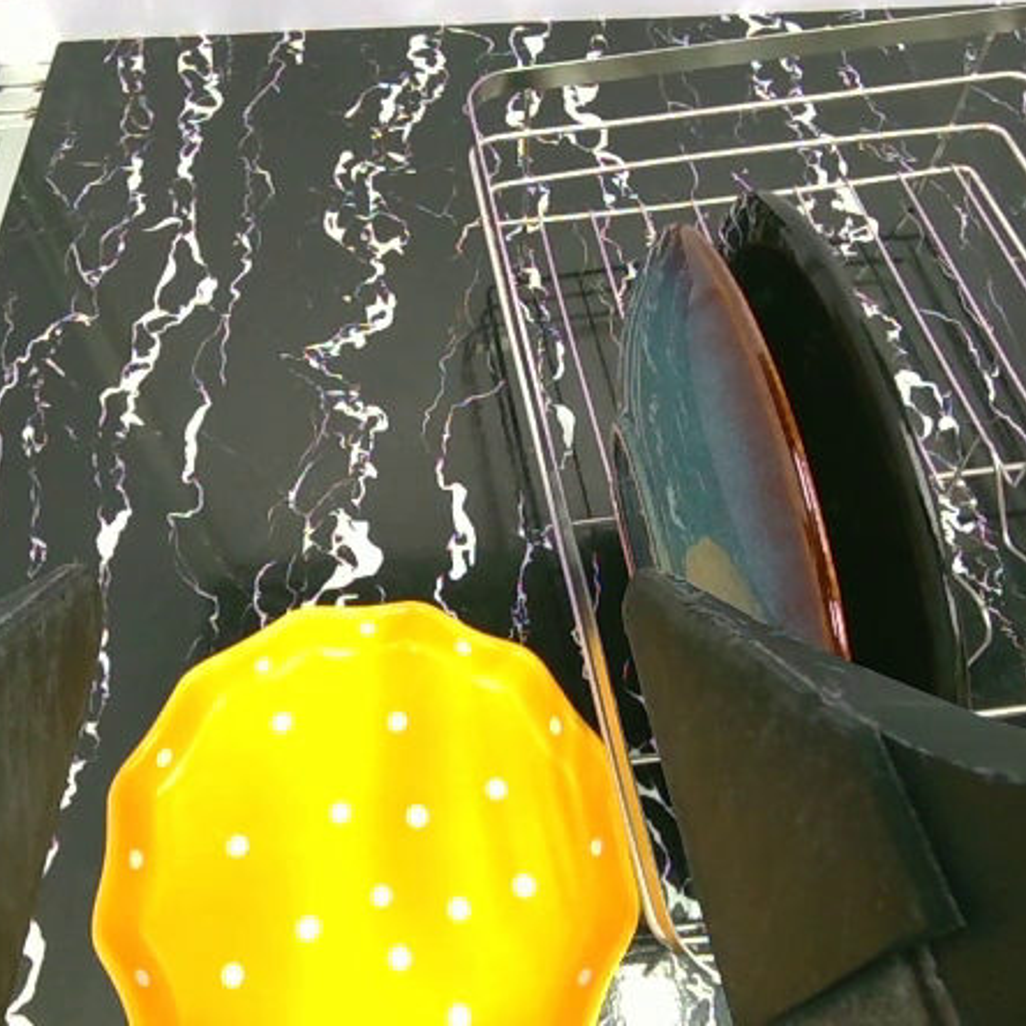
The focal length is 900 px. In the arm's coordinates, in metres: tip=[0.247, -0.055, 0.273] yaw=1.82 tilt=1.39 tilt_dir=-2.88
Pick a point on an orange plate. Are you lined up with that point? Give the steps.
Orange plate: pixel (366, 812)
Where the gripper would land, going straight down: (413, 824)
Offset right in the image ~ -0.018 m
Offset up in the image ~ 0.005 m
Image right, in the arm's axes = (cos(yaw), sin(yaw)) = (cos(1.82), sin(1.82)) = (-0.247, 0.969)
Image up, in the arm's axes = (-sin(yaw), cos(yaw)) = (-0.969, -0.247)
Move = offset right * image right + offset up * image up = -0.018 * (-0.247, 0.969) + 0.005 * (-0.969, -0.247) = (0.000, -0.019) m
Goal = tip + move = (0.247, -0.055) + (0.000, -0.019) = (0.247, -0.074) m
Length of the move = sqrt(0.000**2 + (-0.019)**2) = 0.019 m
Lined up (within 0.02 m)? 0.019 < 0.02, so yes
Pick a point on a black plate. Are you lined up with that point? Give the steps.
Black plate: pixel (786, 269)
Where the gripper would land, going straight down: (413, 824)
Offset right in the image ~ 0.102 m
Offset up in the image ~ 0.105 m
Image right, in the arm's axes = (cos(yaw), sin(yaw)) = (cos(1.82), sin(1.82)) = (-0.247, 0.969)
Image up, in the arm's axes = (-sin(yaw), cos(yaw)) = (-0.969, -0.247)
Move = offset right * image right + offset up * image up = 0.102 * (-0.247, 0.969) + 0.105 * (-0.969, -0.247) = (-0.127, 0.073) m
Goal = tip + move = (0.247, -0.055) + (-0.127, 0.073) = (0.120, 0.018) m
Length of the move = sqrt((-0.127)**2 + 0.073**2) = 0.146 m
Lined up (within 0.02 m)? 0.146 >= 0.02, so no
